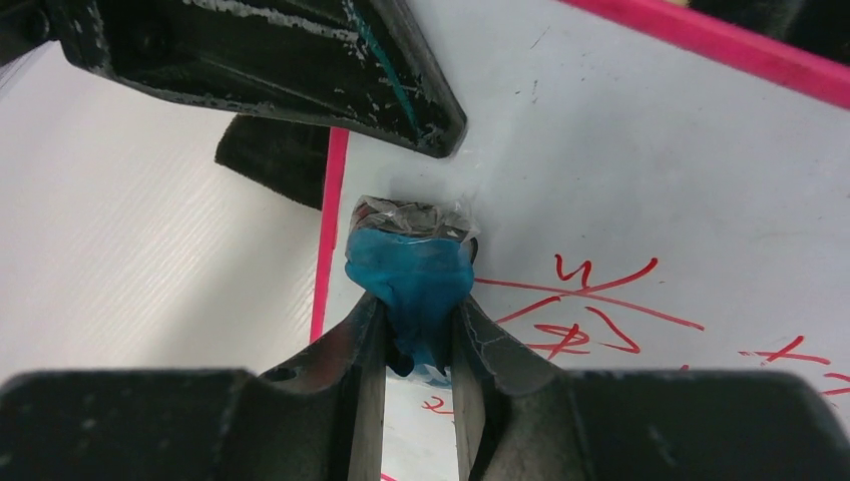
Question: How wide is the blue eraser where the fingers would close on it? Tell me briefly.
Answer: Around 3.4 cm, I'd say.

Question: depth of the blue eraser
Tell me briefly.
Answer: Depth: 11.4 cm.

